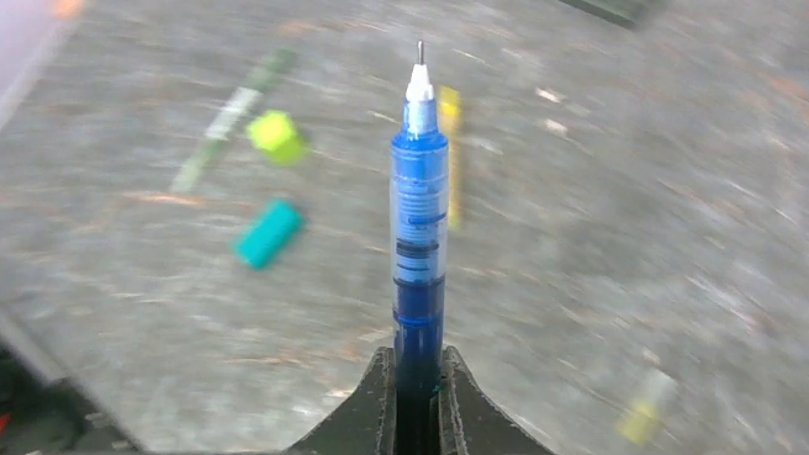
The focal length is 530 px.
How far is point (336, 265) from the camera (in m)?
0.36
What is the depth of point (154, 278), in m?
0.41
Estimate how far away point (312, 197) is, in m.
0.39
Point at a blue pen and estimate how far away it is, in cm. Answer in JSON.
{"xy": [419, 142], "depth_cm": 8.2}
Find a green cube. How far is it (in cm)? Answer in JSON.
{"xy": [274, 135], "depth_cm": 38.2}
